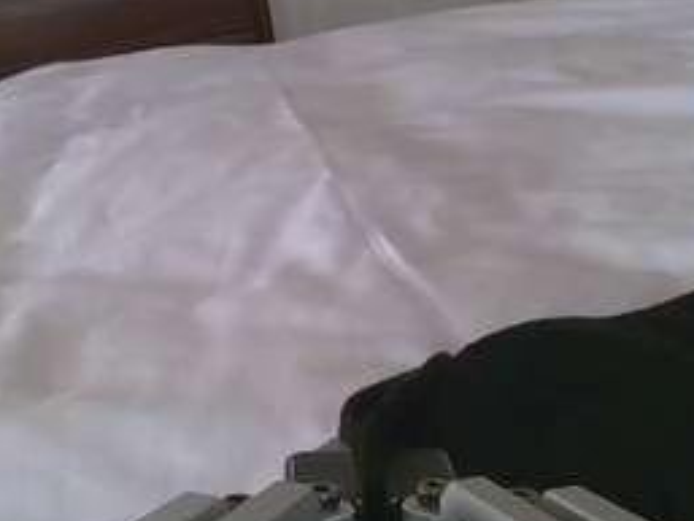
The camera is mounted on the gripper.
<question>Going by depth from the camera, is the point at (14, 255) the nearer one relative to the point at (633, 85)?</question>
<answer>yes</answer>
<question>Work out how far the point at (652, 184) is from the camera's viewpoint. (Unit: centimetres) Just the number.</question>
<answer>59.7</answer>
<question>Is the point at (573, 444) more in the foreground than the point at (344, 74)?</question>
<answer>yes</answer>
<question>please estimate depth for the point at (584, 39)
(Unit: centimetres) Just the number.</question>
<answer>102.1</answer>
